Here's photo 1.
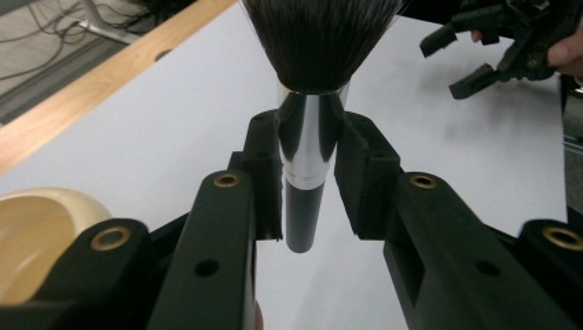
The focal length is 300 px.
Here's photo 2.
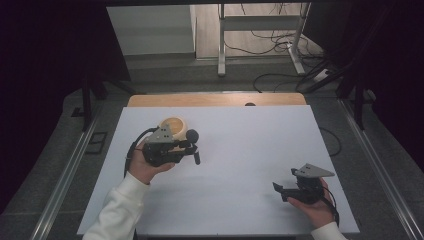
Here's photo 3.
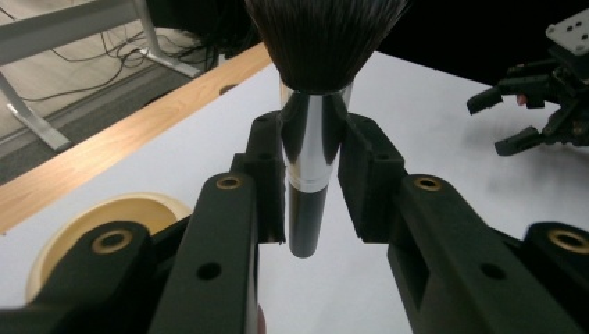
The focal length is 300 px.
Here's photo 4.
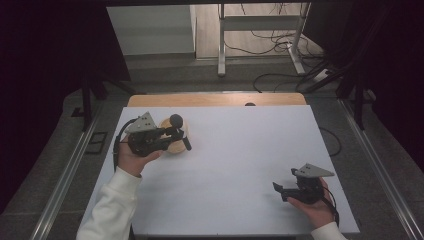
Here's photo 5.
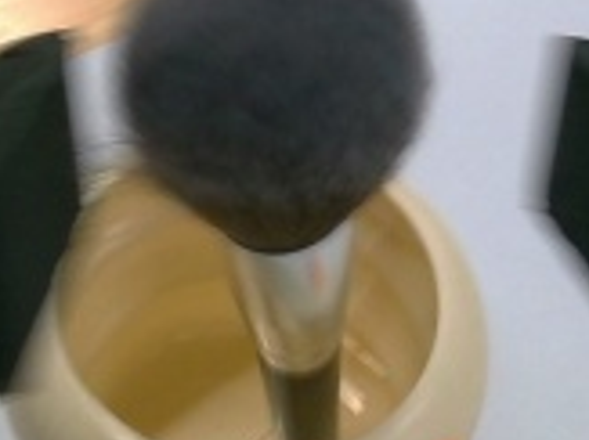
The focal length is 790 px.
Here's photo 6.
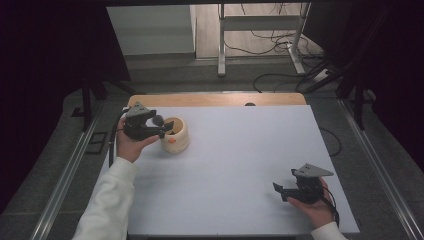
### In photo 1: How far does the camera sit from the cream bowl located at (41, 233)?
0.19 meters

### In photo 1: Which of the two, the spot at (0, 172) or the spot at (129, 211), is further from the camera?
The spot at (0, 172)

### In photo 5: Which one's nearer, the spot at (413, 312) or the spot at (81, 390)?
The spot at (81, 390)

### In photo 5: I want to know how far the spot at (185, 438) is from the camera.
0.24 meters

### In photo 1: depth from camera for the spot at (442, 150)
0.32 meters

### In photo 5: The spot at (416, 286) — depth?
0.18 meters

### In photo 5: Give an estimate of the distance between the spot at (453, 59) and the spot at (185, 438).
0.22 meters

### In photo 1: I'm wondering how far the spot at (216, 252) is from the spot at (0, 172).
0.41 meters

